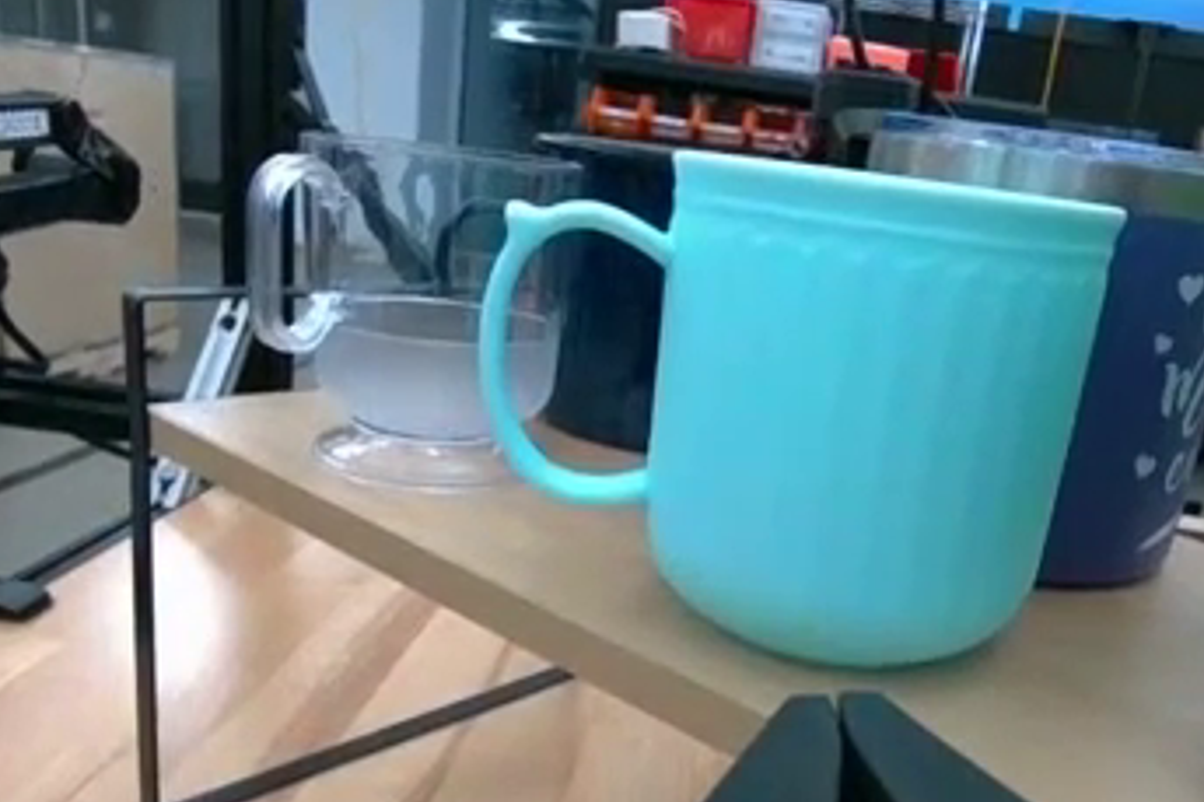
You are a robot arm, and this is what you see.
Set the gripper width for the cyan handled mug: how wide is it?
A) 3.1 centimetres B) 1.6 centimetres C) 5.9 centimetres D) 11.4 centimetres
D)
